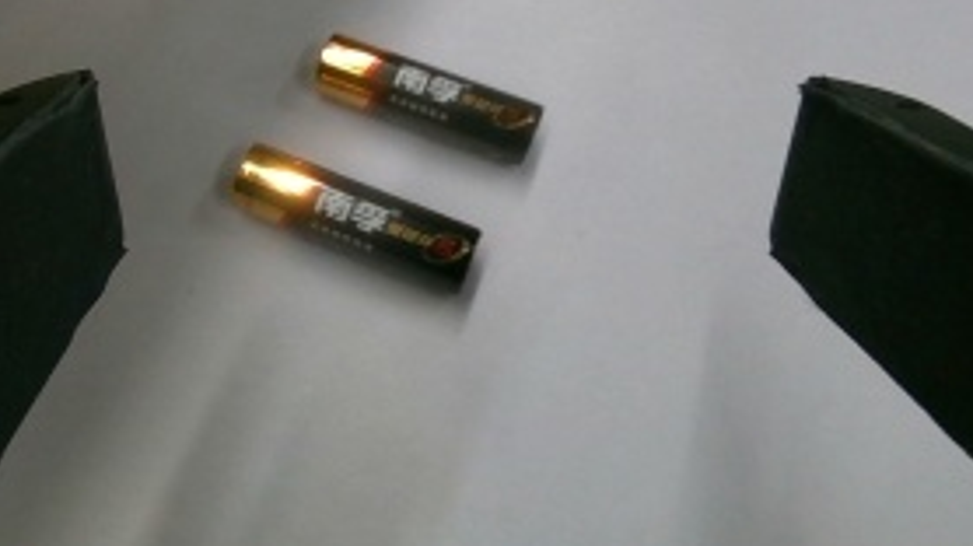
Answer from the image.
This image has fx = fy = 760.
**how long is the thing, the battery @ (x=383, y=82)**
4.8 cm.

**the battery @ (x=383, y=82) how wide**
1.2 cm.

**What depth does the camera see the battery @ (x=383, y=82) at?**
16.3 cm.

